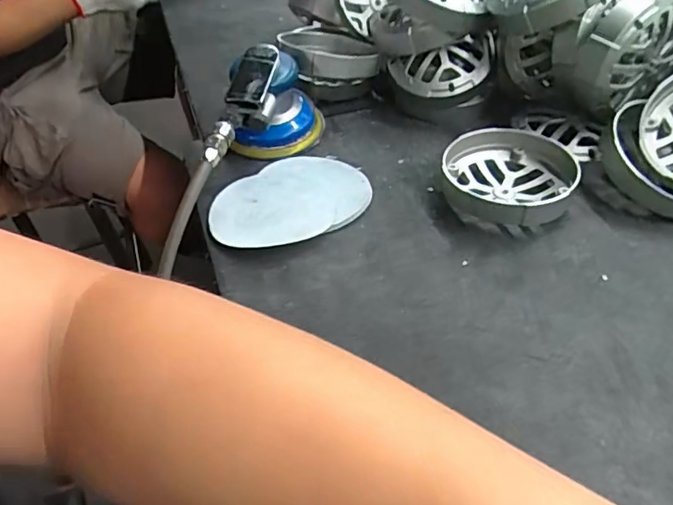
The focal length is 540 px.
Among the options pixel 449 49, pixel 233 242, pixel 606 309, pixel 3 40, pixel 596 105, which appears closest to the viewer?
pixel 606 309

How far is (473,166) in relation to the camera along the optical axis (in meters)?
0.549

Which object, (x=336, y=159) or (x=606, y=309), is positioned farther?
(x=336, y=159)

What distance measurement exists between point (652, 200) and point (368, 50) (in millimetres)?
331

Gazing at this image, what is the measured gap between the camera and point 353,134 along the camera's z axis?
0.615m

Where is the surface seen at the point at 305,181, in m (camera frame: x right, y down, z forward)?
(-0.031, -0.071, 0.545)

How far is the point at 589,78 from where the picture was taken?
19.70 inches

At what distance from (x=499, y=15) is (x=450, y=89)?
0.276 feet

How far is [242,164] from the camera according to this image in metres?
0.575

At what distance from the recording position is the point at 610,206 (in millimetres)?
515

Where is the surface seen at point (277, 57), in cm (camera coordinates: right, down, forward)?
(-6.0, -19.6, 54.3)

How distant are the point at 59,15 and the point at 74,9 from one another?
2.8cm

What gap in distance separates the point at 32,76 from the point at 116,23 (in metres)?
0.206

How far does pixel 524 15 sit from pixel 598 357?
0.326 meters

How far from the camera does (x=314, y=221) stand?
1.616 feet

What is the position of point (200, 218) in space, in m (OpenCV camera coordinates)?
(-0.128, -0.032, 0.509)

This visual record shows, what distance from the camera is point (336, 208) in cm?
50.9

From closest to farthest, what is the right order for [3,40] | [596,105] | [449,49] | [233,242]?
[233,242], [596,105], [449,49], [3,40]

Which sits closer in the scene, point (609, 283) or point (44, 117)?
point (609, 283)

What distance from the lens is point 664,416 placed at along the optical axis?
1.175 feet

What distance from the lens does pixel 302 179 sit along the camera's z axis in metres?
0.548

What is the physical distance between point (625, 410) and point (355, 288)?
0.696ft

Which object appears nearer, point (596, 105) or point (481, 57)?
point (596, 105)
